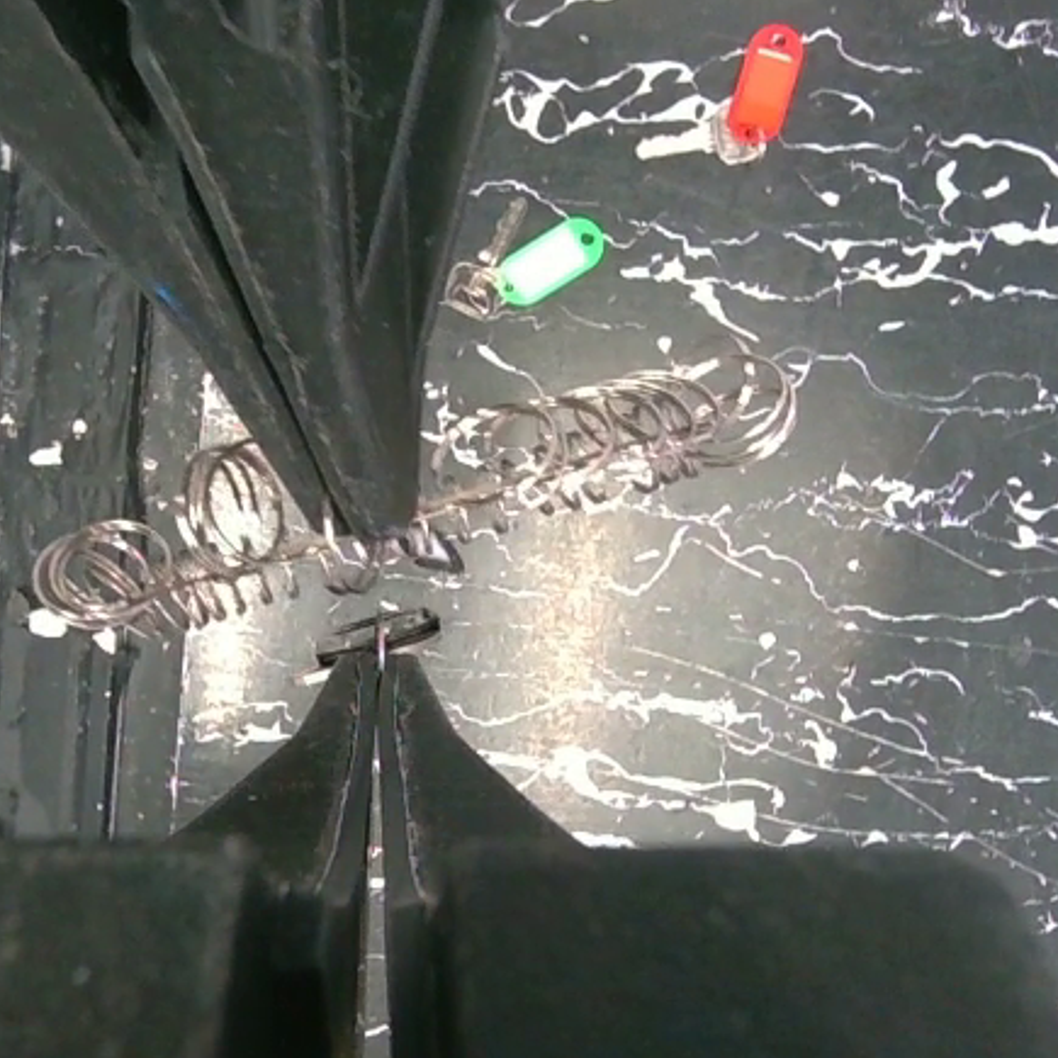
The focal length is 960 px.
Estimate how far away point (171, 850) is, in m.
0.033
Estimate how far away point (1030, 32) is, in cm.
38.7
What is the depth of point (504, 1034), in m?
0.031
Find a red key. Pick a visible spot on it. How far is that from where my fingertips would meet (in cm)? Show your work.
Where the fingertips would meet: pixel (380, 676), depth: about 14.9 cm
Red key: pixel (769, 71), depth: about 38.9 cm
Forward = object depth - fingertip depth = 38.9 - 14.9 = 24.0 cm
Right of the fingertips: about 15.8 cm
Down from the fingertips: about -21.6 cm
Total distance = sqrt(forward^2 + right^2 + down^2) = sqrt(24.0^2 + 15.8^2 + (-21.6)^2) = 35.9 cm
